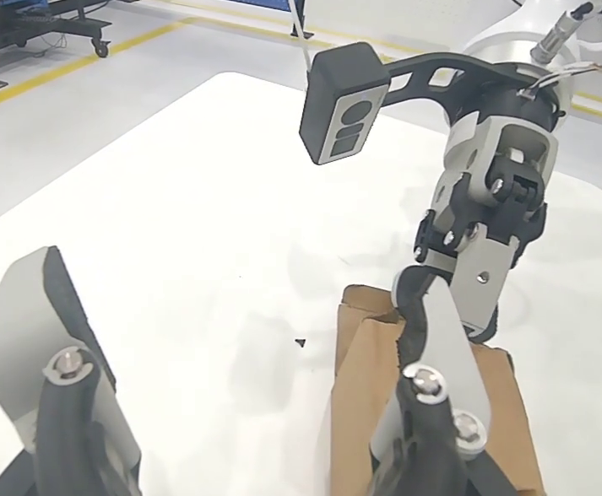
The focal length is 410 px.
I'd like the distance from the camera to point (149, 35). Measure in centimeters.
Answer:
It's roughly 264.8 cm from the lens.
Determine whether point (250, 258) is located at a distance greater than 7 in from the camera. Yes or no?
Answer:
yes
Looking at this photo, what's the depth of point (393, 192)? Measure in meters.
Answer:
The camera is 0.481 m from point (393, 192).
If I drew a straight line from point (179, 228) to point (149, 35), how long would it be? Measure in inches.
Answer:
Approximately 111.2 in.
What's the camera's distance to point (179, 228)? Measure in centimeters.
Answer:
36.9 cm from the camera.
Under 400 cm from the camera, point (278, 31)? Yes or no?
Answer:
yes
